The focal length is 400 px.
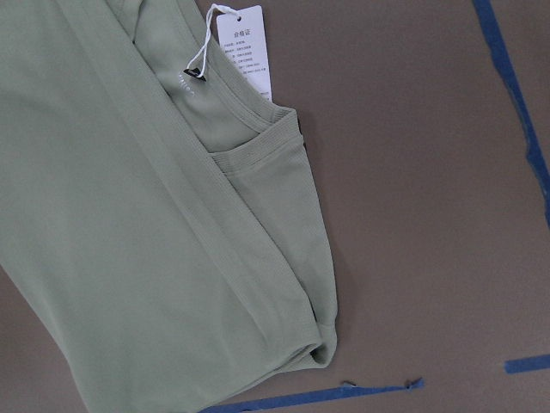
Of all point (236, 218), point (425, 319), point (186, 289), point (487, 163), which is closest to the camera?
point (487, 163)

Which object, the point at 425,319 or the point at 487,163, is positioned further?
the point at 425,319

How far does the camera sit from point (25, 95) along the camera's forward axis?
38.9 cm

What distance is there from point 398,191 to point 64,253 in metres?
0.330

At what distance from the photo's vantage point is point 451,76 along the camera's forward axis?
27.1 centimetres

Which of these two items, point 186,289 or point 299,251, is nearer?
point 299,251

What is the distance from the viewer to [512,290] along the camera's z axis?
0.279m

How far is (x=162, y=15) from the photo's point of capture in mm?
331

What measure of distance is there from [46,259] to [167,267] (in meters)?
0.145

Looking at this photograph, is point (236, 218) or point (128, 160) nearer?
point (236, 218)

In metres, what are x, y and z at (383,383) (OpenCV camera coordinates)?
(0.086, 0.141, 0.316)

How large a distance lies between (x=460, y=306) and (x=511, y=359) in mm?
50

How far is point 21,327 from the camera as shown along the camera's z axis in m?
0.439

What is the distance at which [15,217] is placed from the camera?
41.7 centimetres

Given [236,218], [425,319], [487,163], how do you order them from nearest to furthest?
1. [487,163]
2. [425,319]
3. [236,218]

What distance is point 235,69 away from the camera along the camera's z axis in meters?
0.320

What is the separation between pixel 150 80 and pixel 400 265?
256 mm

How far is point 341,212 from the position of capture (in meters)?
0.309

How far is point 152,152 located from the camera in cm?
35.3

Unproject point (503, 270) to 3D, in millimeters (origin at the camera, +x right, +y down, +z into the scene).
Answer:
(160, 46, 279)

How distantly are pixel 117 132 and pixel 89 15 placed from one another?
106 millimetres

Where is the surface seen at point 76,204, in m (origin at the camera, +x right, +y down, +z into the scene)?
(-0.196, -0.001, 0.390)

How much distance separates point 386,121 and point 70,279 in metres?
0.340
